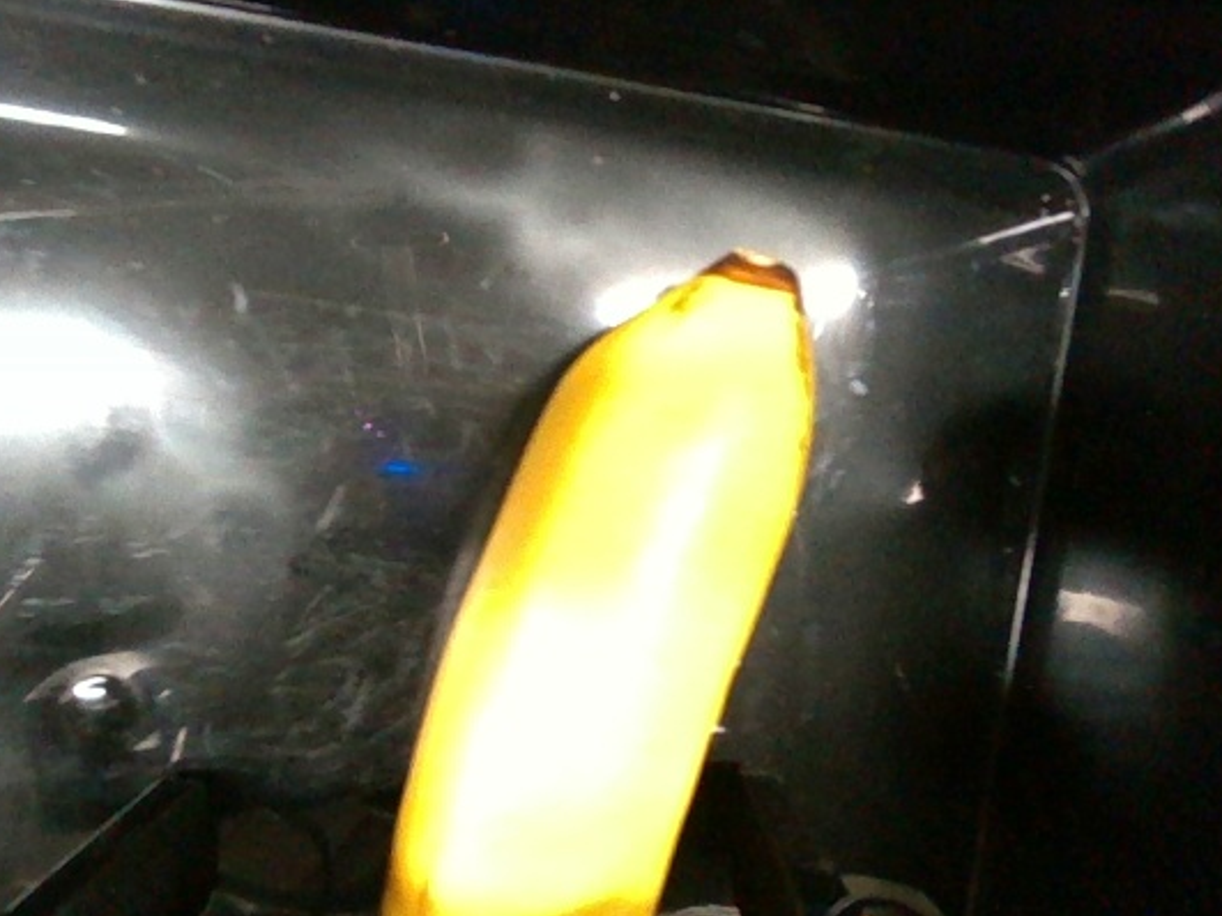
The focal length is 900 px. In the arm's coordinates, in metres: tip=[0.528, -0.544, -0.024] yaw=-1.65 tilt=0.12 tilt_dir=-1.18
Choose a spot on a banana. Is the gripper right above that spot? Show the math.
Banana: pixel (620, 583)
Going straight down, the gripper lands at: (471, 821)
Error right in the picture ~ 0.016 m
Error up in the picture ~ 0.051 m
Picture right, in the arm's axes = (cos(yaw), sin(yaw)) = (cos(-1.65), sin(-1.65)) = (-0.079, -0.997)
Picture up, in the arm's axes = (-sin(yaw), cos(yaw)) = (0.997, -0.079)
Move = error right * picture right + error up * picture up = 0.016 * (-0.079, -0.997) + 0.051 * (0.997, -0.079) = (0.050, -0.020) m
Target = tip + move = (0.528, -0.544) + (0.050, -0.020) = (0.578, -0.564) m
Length of the move = sqrt(0.050**2 + (-0.020)**2) = 0.054 m
Lined up (within 0.02 m)? 0.054 >= 0.02, so no
